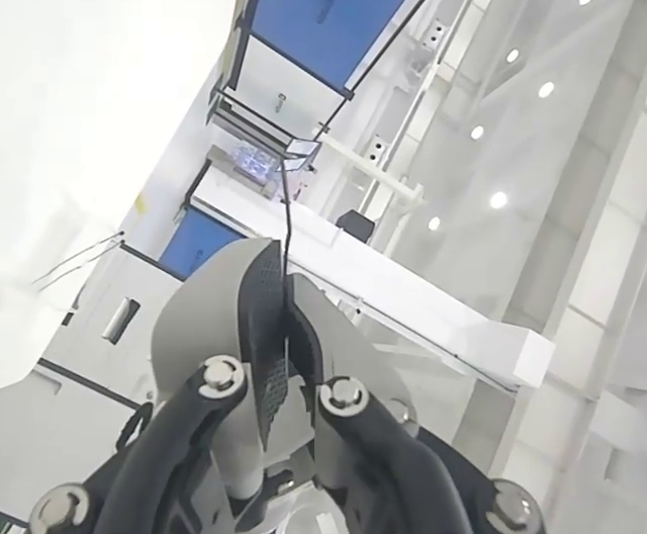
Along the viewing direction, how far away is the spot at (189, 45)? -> 0.53 m
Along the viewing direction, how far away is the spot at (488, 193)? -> 5.73 m
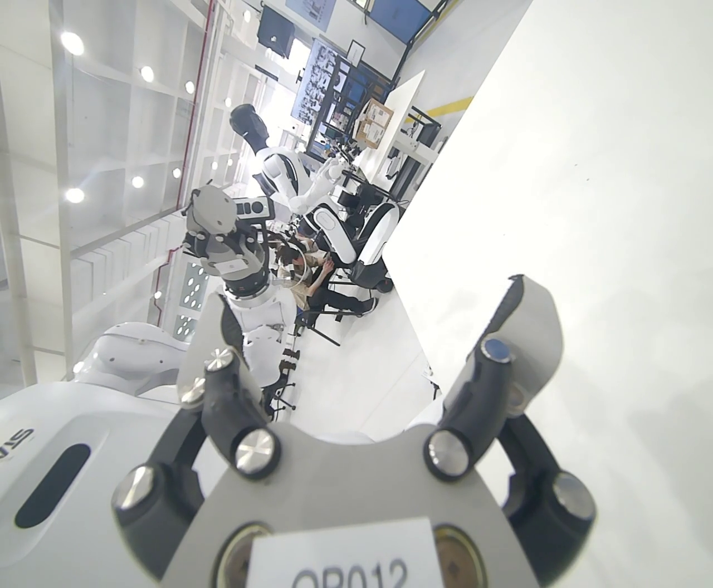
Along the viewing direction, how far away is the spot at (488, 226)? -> 0.35 m
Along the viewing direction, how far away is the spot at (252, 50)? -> 4.58 m
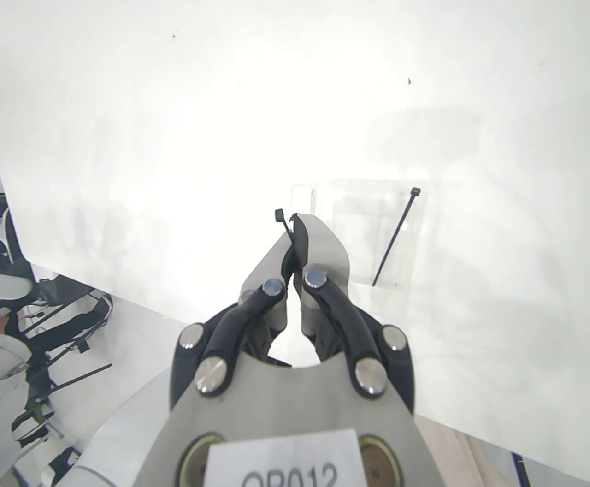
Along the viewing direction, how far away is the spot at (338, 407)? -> 0.06 m
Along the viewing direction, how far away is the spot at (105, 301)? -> 1.73 m
